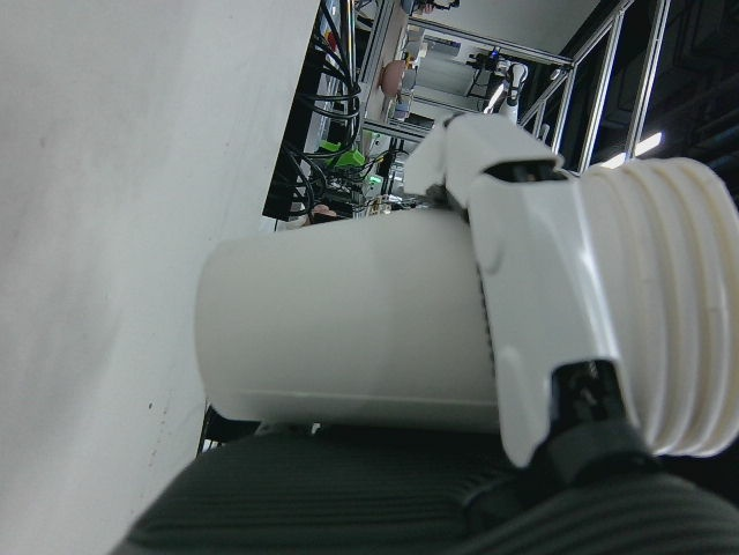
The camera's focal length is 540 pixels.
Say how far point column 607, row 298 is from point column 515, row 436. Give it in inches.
1.2 inches

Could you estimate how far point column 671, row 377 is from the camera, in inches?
3.7 inches

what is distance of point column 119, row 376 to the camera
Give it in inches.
10.9 inches

